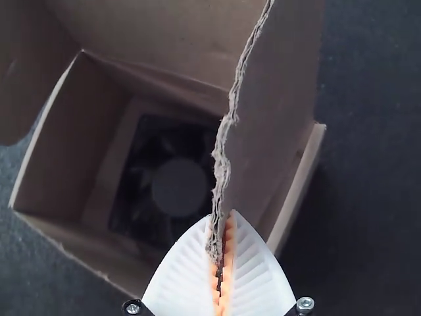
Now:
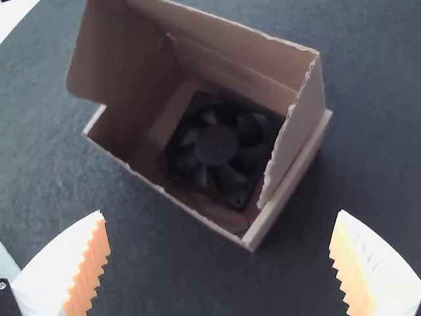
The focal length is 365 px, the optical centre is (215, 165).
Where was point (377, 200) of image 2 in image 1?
[402, 243]
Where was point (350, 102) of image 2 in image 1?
[361, 108]
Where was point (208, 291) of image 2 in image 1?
out of view
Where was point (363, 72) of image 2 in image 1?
[375, 63]
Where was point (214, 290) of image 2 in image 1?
out of view
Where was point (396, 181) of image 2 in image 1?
out of view
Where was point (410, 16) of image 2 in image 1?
out of view
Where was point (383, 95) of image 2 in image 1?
[404, 94]
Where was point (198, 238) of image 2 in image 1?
hidden
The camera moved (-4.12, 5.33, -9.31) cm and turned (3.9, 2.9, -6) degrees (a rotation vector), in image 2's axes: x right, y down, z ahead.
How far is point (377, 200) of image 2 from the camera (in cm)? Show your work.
In image 1: (402, 243)
Lens distortion: too large to triangulate
Estimated depth ~ 32.9 cm
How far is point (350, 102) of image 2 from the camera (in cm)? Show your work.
In image 1: (361, 108)
Lens distortion: too large to triangulate
Estimated depth ~ 36.5 cm
